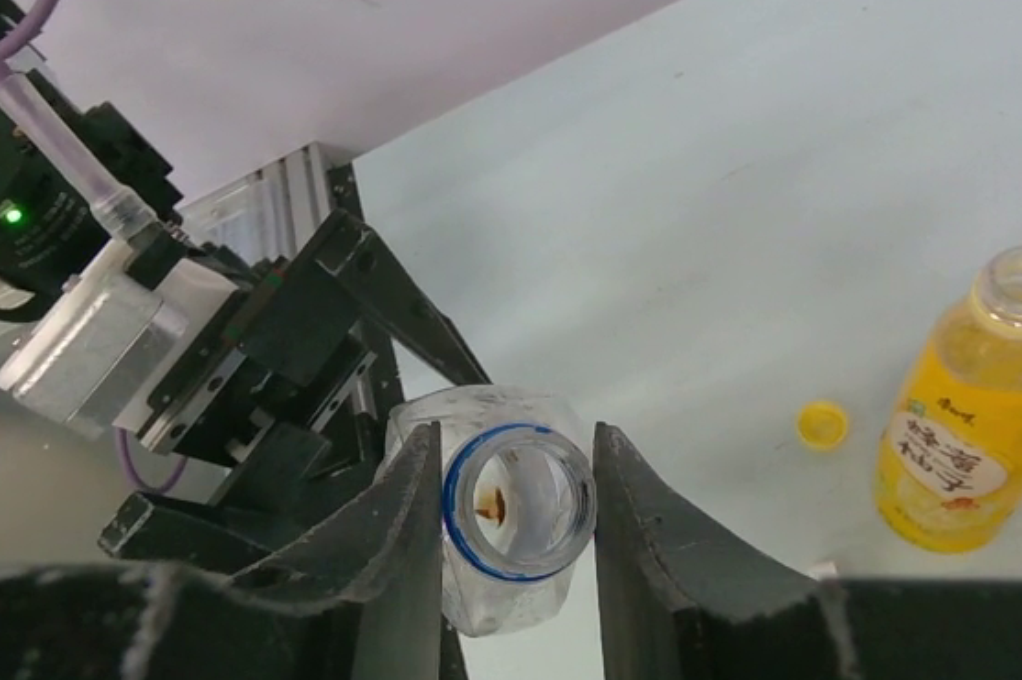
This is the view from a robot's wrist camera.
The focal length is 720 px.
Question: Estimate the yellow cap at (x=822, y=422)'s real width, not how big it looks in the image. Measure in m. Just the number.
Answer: 0.030

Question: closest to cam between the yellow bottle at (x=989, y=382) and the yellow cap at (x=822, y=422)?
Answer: yellow bottle

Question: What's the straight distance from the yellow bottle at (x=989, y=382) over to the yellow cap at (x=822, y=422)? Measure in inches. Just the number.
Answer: 7.5

